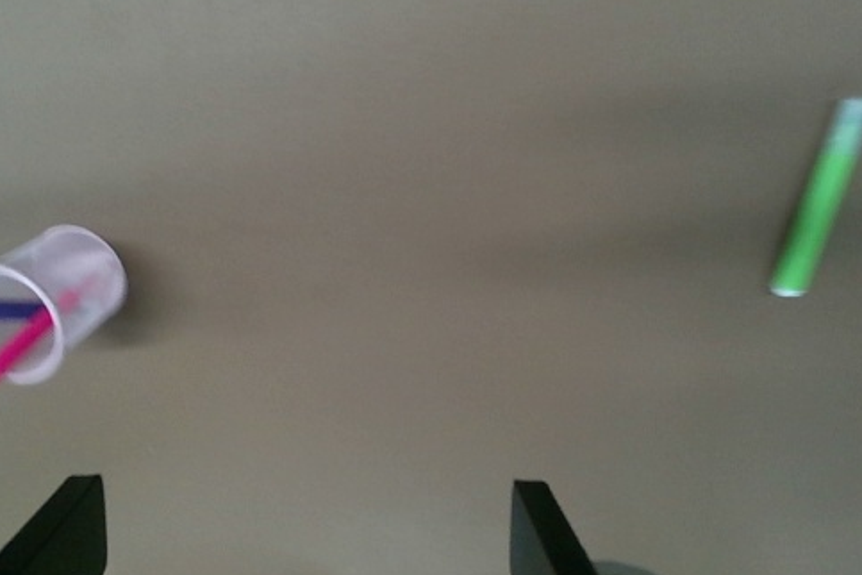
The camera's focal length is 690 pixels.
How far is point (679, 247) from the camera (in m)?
0.473
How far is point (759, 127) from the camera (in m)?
0.438
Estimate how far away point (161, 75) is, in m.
0.500
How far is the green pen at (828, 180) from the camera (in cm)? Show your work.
Real span ≈ 13.4 cm
Edge pixels: (785, 296), (860, 97)
Span in the image = √((860 − 785)² + (296 − 97)²) = 213 px
Depth = focal length × real span ÷ span in the image = 690 × 13.4 ÷ 213 = 43.4 cm
